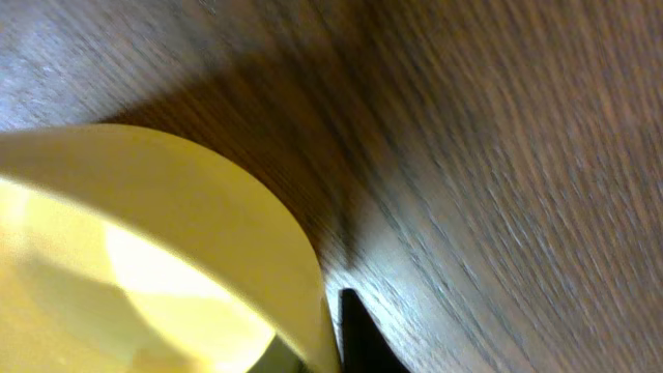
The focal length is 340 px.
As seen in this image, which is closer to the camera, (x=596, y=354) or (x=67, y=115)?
(x=67, y=115)

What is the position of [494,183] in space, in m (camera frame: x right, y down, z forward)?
(0.042, -0.001, 0.087)

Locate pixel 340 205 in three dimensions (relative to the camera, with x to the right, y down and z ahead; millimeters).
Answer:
(2, 5, 93)

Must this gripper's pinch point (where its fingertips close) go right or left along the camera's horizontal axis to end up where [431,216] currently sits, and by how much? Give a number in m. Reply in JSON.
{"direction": "right", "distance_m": 0.028}

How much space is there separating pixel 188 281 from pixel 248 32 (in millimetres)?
79

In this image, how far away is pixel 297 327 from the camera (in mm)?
64

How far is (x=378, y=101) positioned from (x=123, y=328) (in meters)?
0.119

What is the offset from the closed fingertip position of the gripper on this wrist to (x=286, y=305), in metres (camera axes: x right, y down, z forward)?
(-0.008, -0.011, -0.029)

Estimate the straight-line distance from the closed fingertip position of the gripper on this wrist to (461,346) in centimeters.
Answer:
5.3

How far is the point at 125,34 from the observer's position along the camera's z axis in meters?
0.078

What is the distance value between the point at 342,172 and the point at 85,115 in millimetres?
70

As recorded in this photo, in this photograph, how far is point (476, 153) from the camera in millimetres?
83

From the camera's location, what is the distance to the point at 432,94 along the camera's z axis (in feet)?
0.256

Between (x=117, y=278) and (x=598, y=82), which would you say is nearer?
(x=598, y=82)

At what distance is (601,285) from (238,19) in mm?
122

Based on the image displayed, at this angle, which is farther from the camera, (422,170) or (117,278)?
(117,278)

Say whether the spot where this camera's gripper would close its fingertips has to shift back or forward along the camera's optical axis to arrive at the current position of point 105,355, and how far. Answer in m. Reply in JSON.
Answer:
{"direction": "forward", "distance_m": 0.025}

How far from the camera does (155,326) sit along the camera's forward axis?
0.121 metres

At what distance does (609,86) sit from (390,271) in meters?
0.071

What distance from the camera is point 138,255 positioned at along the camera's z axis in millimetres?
107

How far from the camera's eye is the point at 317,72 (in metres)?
0.078

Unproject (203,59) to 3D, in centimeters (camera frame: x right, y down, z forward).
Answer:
(-3.0, -3.0, 7.9)

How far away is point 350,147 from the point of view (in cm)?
8.6

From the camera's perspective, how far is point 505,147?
8.2cm

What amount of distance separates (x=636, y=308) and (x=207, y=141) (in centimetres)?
13.4
